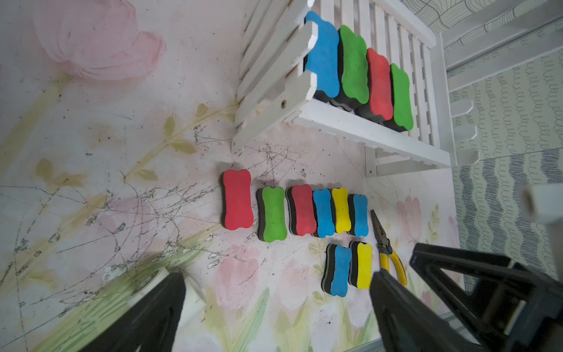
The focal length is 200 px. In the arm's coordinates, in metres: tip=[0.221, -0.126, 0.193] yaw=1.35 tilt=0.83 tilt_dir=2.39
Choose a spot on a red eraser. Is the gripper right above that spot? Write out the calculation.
Red eraser: at (237, 216)
Going straight down, the gripper lands at: (208, 244)
Error right in the image ≈ 0.029 m
Error up in the image ≈ 0.031 m
Image right, in the arm's axes = (cos(yaw), sin(yaw)) = (cos(1.35), sin(1.35)) = (0.219, 0.976)
Image up, in the arm's axes = (-sin(yaw), cos(yaw)) = (-0.976, 0.219)
Move = error right * image right + error up * image up = 0.029 * (0.219, 0.976) + 0.031 * (-0.976, 0.219) = (-0.024, 0.035) m
Goal = tip + move = (0.221, -0.126) + (-0.024, 0.035) = (0.197, -0.091) m
Length of the move = sqrt((-0.024)^2 + 0.035^2) = 0.042 m
Lined up (within 0.02 m)? 0.042 >= 0.02, so no
